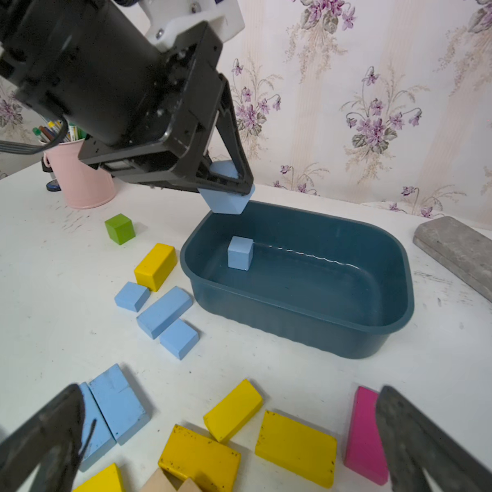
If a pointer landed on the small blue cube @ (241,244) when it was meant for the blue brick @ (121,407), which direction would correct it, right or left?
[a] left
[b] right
[a] left
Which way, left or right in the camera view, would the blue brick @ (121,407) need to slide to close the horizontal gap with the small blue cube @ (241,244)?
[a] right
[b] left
[a] right
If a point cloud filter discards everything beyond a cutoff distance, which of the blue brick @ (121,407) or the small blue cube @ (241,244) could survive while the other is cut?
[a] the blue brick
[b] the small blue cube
[a] the blue brick
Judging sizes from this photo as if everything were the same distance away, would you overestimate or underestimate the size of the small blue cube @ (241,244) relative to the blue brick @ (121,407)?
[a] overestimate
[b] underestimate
[b] underestimate
